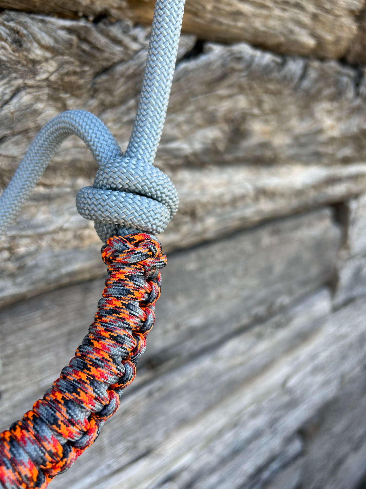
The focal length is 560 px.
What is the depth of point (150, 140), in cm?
15.4
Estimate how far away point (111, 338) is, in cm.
14.0
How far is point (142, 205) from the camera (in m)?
0.150
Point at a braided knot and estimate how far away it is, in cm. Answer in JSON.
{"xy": [129, 198], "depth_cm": 14.9}
